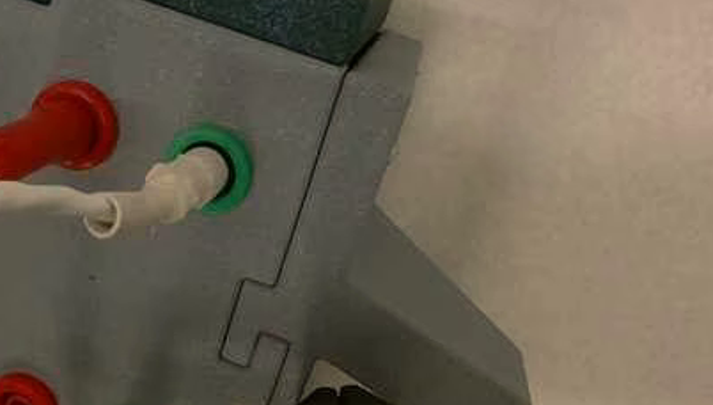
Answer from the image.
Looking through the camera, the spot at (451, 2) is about 5.1 inches away.
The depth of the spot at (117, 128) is 4.7 inches.
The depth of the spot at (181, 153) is 4.7 inches.
